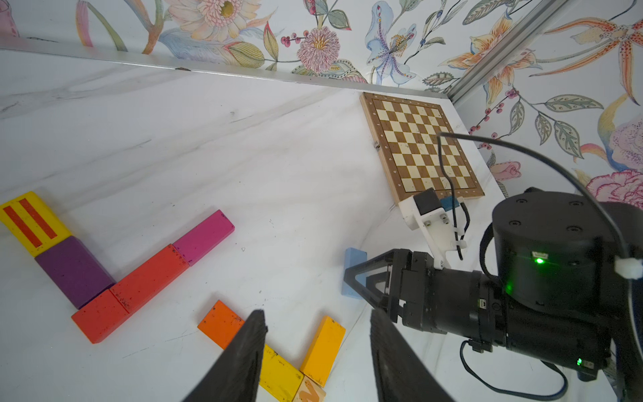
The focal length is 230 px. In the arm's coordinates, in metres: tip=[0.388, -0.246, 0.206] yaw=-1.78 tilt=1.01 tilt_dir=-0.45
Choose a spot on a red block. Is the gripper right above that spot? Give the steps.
Red block: pixel (148, 279)
Where the gripper would land: (256, 324)
Offset right in the picture ~ -0.111 m
Offset up in the picture ~ 0.036 m
Picture right, in the arm's axes = (cos(yaw), sin(yaw)) = (cos(-1.78), sin(-1.78)) = (-0.208, -0.978)
Picture up, in the arm's axes = (-sin(yaw), cos(yaw)) = (0.978, -0.208)
Move = offset right * picture right + offset up * picture up = -0.111 * (-0.208, -0.978) + 0.036 * (0.978, -0.208) = (0.058, 0.101) m
Goal = tip + move = (0.388, -0.246) + (0.058, 0.101) = (0.446, -0.145) m
Length of the move = sqrt(0.058**2 + 0.101**2) = 0.116 m
Lined up (within 0.02 m)? 0.116 >= 0.02, so no
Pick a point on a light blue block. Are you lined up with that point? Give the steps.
Light blue block: pixel (356, 256)
Where the gripper would land: (256, 324)
Offset right in the picture ~ 0.125 m
Offset up in the picture ~ 0.081 m
Picture right, in the arm's axes = (cos(yaw), sin(yaw)) = (cos(-1.78), sin(-1.78)) = (-0.208, -0.978)
Picture up, in the arm's axes = (-sin(yaw), cos(yaw)) = (0.978, -0.208)
Move = offset right * picture right + offset up * picture up = 0.125 * (-0.208, -0.978) + 0.081 * (0.978, -0.208) = (0.053, -0.139) m
Goal = tip + move = (0.388, -0.246) + (0.053, -0.139) = (0.441, -0.385) m
Length of the move = sqrt(0.053**2 + (-0.139)**2) = 0.149 m
Lined up (within 0.02 m)? 0.149 >= 0.02, so no
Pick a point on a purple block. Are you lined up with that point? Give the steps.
Purple block: pixel (68, 261)
Where the gripper would land: (256, 324)
Offset right in the picture ~ -0.178 m
Offset up in the picture ~ 0.047 m
Picture right, in the arm's axes = (cos(yaw), sin(yaw)) = (cos(-1.78), sin(-1.78)) = (-0.208, -0.978)
Picture up, in the arm's axes = (-sin(yaw), cos(yaw)) = (0.978, -0.208)
Move = offset right * picture right + offset up * picture up = -0.178 * (-0.208, -0.978) + 0.047 * (0.978, -0.208) = (0.083, 0.164) m
Goal = tip + move = (0.388, -0.246) + (0.083, 0.164) = (0.471, -0.082) m
Length of the move = sqrt(0.083**2 + 0.164**2) = 0.184 m
Lined up (within 0.02 m)? 0.184 >= 0.02, so no
